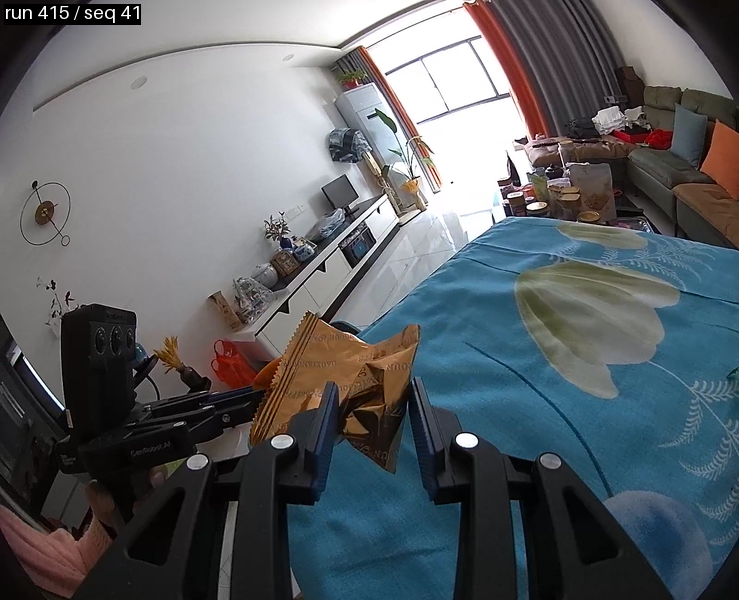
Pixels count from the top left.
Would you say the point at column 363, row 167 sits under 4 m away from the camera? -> Yes
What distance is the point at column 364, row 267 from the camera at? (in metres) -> 2.40 m
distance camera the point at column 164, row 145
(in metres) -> 1.34 m
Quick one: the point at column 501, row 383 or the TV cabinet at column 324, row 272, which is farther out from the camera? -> The TV cabinet at column 324, row 272
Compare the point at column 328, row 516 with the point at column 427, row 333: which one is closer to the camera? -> The point at column 328, row 516
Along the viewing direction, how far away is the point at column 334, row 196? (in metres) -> 2.55 m
